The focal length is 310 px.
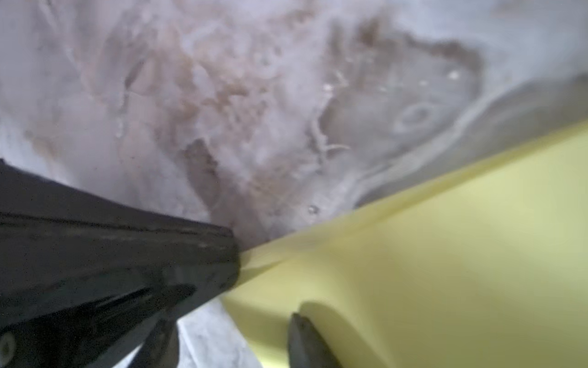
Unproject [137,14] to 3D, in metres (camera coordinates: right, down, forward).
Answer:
(-0.060, -0.061, 0.105)

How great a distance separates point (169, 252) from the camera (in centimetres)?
8.1

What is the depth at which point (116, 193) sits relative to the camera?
0.436 feet

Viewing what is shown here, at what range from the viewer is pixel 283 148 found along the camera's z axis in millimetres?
91

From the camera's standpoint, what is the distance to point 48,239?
2.51 inches

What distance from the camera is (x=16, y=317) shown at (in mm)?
58

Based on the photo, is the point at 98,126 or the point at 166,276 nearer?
the point at 166,276

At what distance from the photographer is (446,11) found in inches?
2.72

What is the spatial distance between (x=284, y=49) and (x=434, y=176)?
48mm

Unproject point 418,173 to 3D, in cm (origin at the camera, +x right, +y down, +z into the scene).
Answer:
(2.8, -0.3, 7.8)

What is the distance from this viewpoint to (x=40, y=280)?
0.059 metres

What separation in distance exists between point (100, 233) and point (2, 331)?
2.8 cm

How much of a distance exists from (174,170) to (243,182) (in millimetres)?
32

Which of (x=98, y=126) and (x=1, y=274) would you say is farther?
(x=98, y=126)

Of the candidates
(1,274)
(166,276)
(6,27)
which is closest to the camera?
(1,274)

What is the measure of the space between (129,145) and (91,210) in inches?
2.14

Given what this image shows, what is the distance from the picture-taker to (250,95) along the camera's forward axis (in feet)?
0.302

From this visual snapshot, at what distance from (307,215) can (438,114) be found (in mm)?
41

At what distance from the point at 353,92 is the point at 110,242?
0.232ft

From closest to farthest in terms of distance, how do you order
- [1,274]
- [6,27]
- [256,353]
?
[1,274], [256,353], [6,27]

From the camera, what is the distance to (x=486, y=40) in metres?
0.068

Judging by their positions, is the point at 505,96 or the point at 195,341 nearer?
the point at 505,96

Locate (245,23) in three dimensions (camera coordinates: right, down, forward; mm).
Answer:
(-15, -45, 88)
